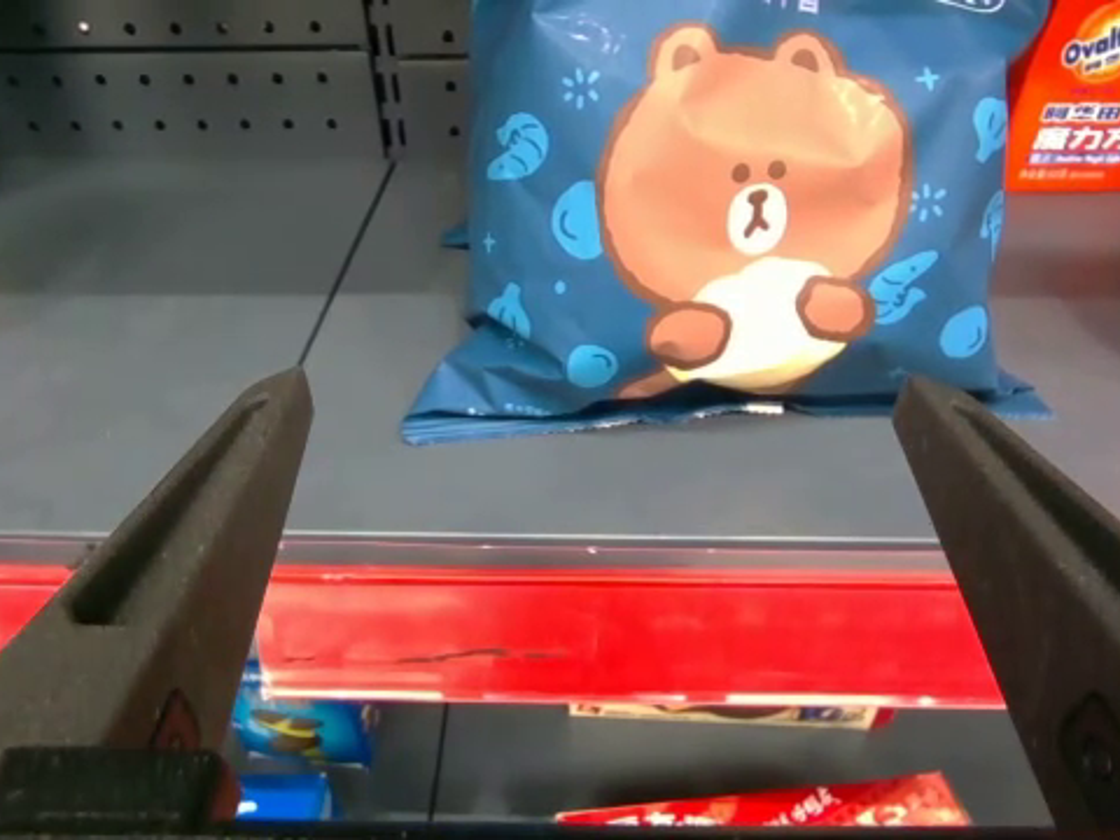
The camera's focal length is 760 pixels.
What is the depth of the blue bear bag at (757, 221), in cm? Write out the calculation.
Actual span ≈ 16.0 cm
Edge pixels: (470, 221), (1002, 221)
Span in pixels = 1002 - 470 = 532 px
Distance = focal length × actual span / span in pixels = 760 × 16.0 / 532 = 22.9 cm
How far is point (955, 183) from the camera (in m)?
0.215
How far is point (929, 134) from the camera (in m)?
0.210
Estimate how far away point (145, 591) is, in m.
0.080
